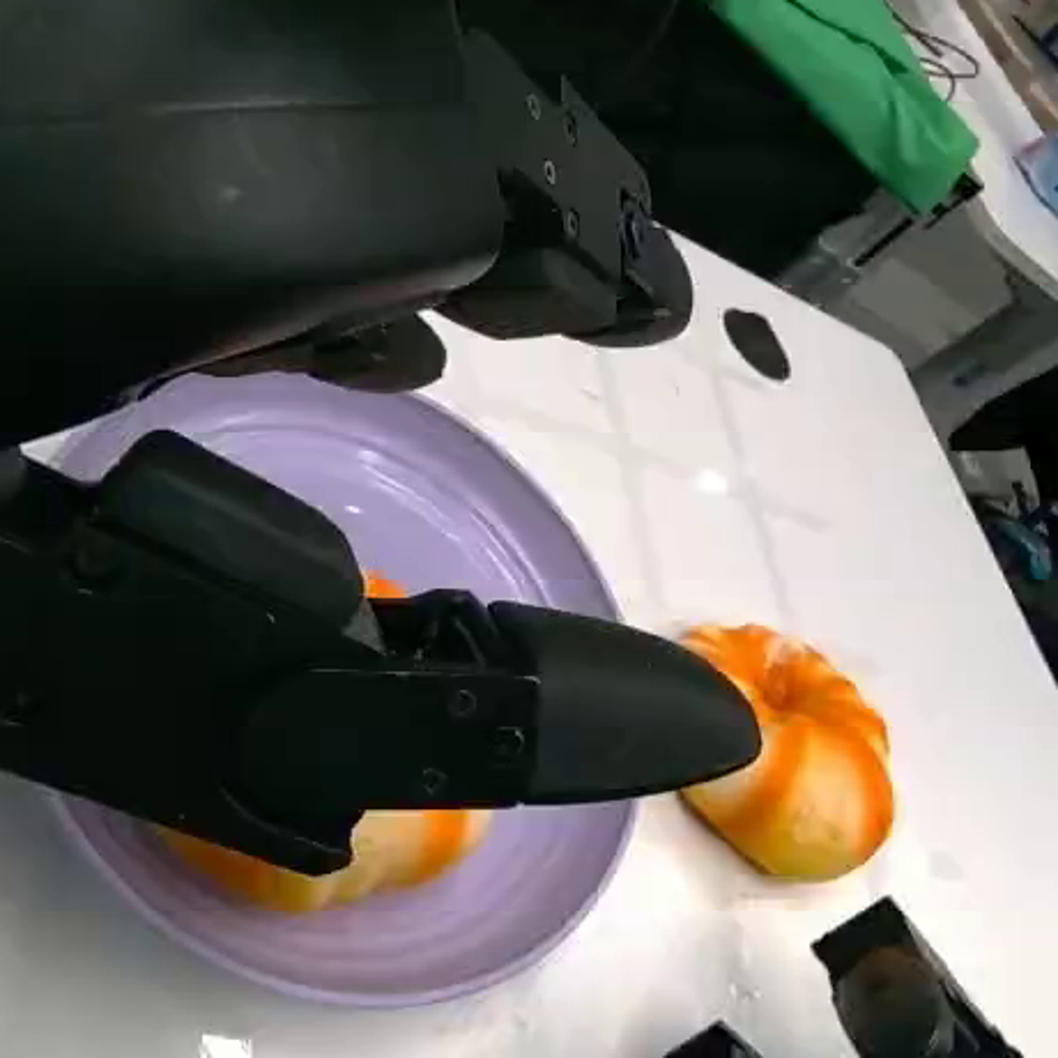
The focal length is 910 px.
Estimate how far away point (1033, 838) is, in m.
0.46
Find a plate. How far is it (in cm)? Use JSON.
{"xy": [463, 518], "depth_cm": 32.6}
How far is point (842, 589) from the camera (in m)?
0.48
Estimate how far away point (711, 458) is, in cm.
47.0
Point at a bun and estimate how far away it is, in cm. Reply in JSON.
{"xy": [794, 739], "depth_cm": 32.2}
